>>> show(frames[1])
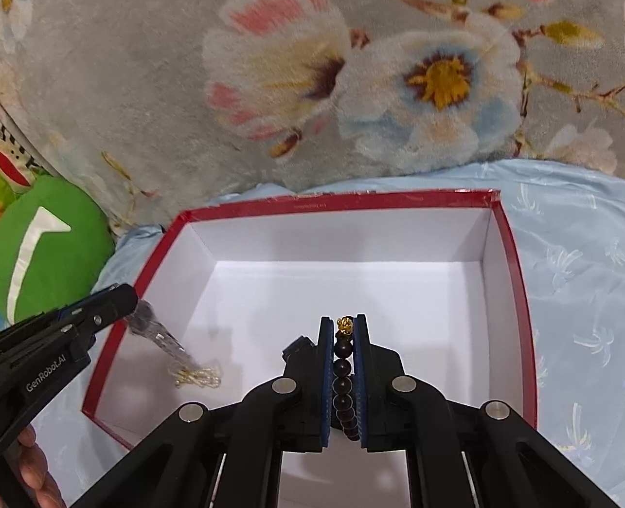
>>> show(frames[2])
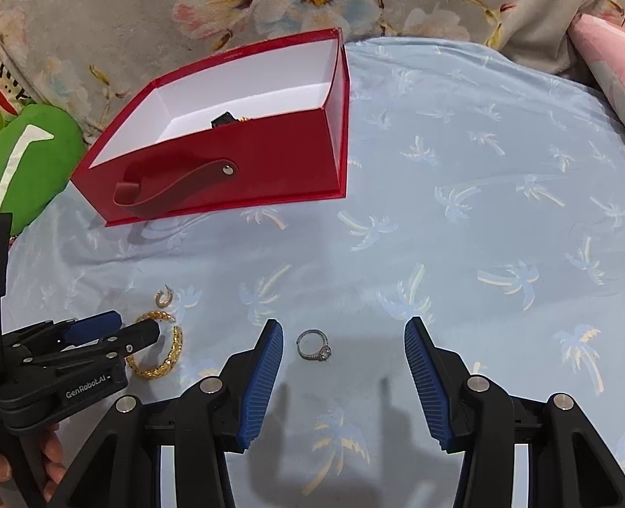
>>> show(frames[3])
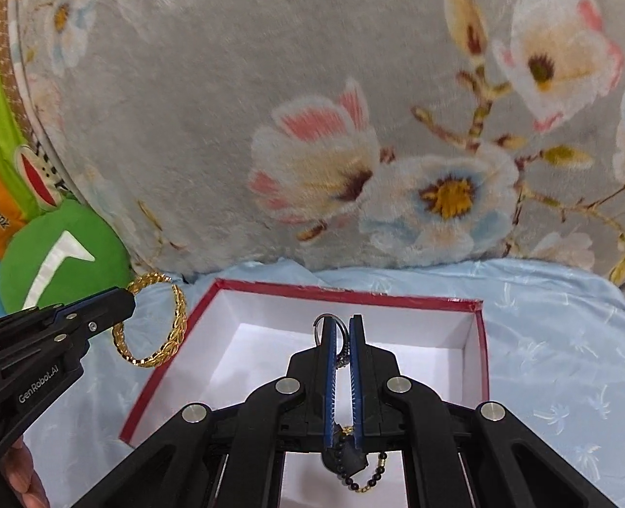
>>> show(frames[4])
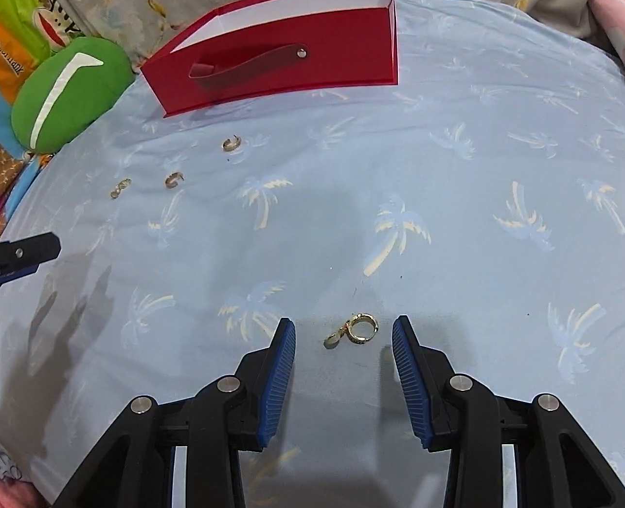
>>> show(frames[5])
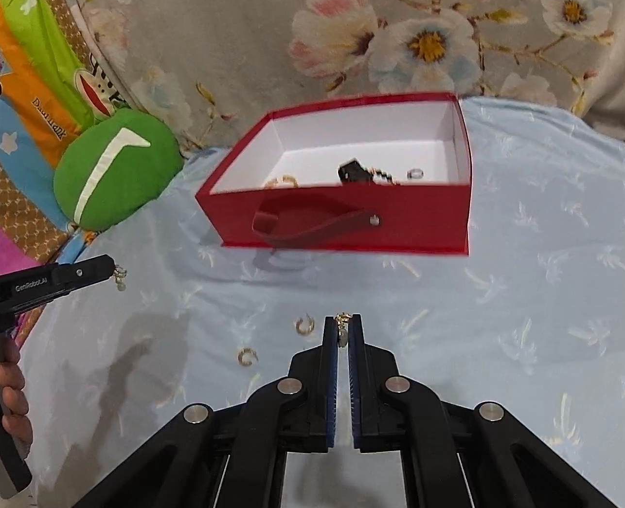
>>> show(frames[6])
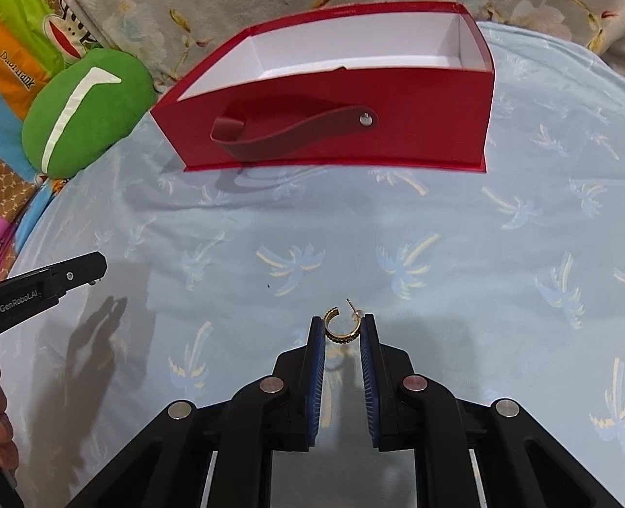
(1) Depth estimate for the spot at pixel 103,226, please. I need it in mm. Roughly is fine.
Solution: 324
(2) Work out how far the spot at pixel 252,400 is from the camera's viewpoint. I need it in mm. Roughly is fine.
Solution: 68
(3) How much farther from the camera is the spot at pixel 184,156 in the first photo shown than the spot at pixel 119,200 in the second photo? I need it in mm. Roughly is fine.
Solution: 122
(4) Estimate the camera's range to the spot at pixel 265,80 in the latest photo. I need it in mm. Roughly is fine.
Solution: 208
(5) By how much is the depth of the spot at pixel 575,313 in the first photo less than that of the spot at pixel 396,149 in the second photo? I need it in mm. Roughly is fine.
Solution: 99
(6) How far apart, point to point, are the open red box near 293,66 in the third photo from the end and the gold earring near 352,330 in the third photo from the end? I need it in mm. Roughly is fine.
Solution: 289
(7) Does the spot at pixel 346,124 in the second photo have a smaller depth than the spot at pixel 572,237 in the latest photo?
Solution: no
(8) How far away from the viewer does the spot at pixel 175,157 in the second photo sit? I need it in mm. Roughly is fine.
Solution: 248
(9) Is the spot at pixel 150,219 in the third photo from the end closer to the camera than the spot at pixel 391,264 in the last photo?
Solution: no
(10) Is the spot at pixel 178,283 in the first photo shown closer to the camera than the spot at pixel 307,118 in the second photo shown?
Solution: no
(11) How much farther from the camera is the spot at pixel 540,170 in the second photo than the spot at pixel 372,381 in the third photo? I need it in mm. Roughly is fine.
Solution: 163
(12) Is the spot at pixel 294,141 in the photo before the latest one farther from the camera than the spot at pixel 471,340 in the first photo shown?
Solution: yes
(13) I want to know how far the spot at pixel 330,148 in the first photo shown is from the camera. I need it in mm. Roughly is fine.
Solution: 357
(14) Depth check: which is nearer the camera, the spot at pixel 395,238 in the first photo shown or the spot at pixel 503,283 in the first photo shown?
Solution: spot at pixel 503,283 in the first photo shown
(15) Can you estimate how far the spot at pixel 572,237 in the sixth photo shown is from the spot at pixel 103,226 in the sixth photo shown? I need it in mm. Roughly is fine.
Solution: 492
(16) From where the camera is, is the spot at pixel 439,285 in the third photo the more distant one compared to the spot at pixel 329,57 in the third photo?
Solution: yes
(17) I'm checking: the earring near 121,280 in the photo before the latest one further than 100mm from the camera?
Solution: yes
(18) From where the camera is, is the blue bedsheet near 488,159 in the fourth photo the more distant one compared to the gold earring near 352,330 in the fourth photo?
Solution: yes
